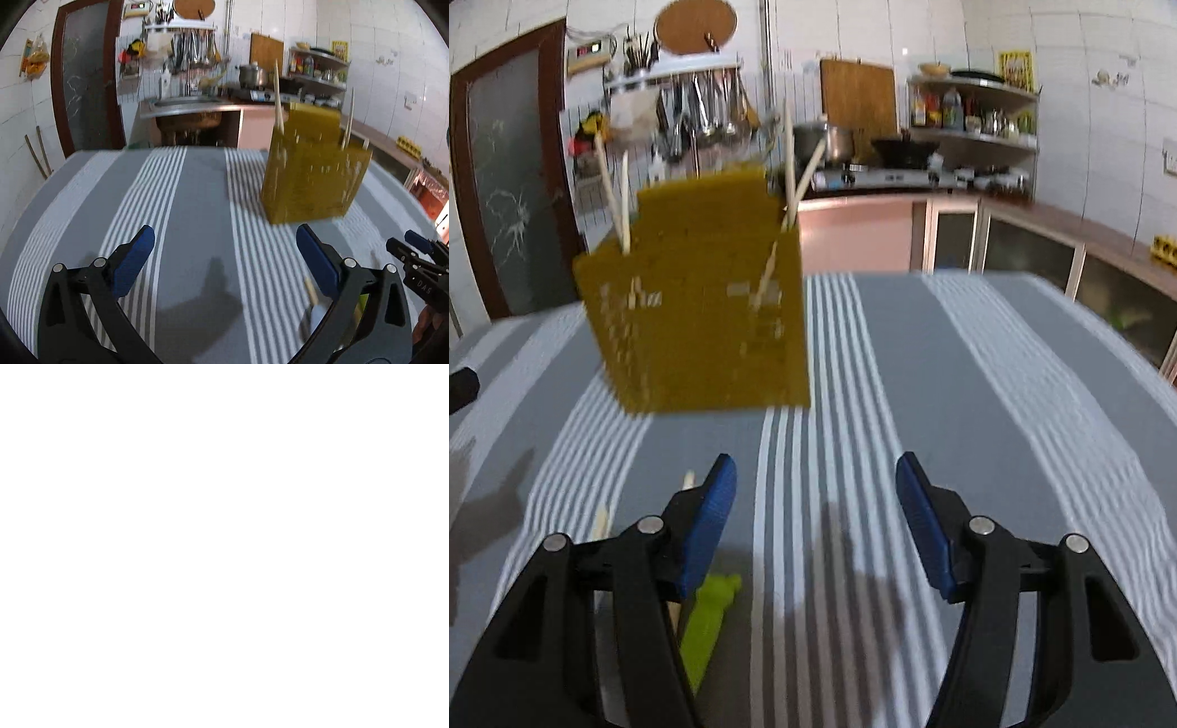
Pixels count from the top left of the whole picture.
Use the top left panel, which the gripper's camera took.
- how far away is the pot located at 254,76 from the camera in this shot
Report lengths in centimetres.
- 112.6 centimetres
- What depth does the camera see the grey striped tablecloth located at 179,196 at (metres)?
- 0.276 metres
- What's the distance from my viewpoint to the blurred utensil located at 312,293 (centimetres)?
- 14.7 centimetres
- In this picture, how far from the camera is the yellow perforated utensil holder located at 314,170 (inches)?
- 7.6 inches
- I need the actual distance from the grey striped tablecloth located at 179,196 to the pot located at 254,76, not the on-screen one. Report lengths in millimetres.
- 1205 millimetres
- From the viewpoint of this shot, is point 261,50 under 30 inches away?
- No
